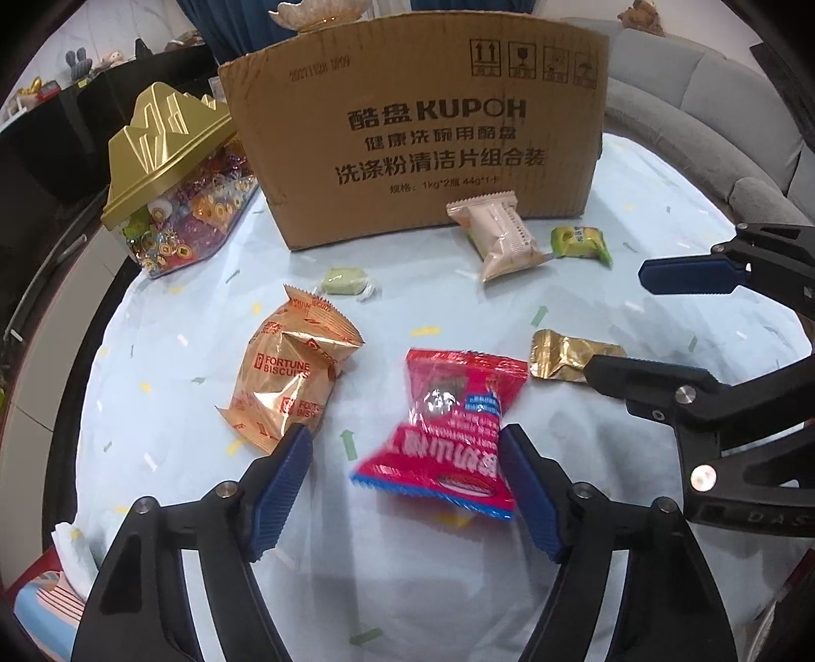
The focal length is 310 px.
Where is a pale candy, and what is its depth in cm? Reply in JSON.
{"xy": [347, 283], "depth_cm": 18.2}
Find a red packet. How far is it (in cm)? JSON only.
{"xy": [447, 421], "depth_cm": 10.7}
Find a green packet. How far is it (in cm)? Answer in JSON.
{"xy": [580, 245], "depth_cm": 17.4}
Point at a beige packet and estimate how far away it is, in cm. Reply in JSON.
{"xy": [502, 239], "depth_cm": 16.2}
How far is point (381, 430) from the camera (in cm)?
13.8
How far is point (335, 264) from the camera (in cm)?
20.5
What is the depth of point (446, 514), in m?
0.113
